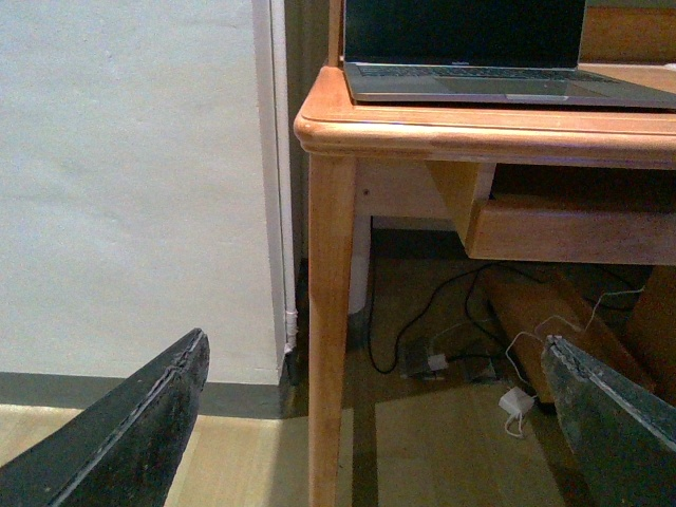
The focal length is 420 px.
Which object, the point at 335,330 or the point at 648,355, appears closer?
the point at 335,330

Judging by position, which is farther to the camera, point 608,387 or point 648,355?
point 648,355

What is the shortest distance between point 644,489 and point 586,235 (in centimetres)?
29.6

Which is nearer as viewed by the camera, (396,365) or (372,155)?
(372,155)

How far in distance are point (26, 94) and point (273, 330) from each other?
0.543 metres

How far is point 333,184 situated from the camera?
33.9 centimetres

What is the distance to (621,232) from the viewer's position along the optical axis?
1.064 feet

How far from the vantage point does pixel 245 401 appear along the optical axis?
3.036 feet

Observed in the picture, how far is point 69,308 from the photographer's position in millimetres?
800

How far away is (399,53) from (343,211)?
0.316m

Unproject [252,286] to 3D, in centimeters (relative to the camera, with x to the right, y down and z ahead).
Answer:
(-15.5, 5.0, 77.3)

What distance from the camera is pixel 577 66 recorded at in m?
0.568

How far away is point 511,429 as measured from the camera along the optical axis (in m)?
0.921

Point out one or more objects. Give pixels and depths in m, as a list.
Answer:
- wall [126, 180]: 0.666 m

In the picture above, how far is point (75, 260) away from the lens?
74.4 cm

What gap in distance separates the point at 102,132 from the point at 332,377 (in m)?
0.500

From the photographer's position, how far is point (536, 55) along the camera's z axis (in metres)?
0.562

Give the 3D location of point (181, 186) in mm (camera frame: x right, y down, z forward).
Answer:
(-250, -117, 672)
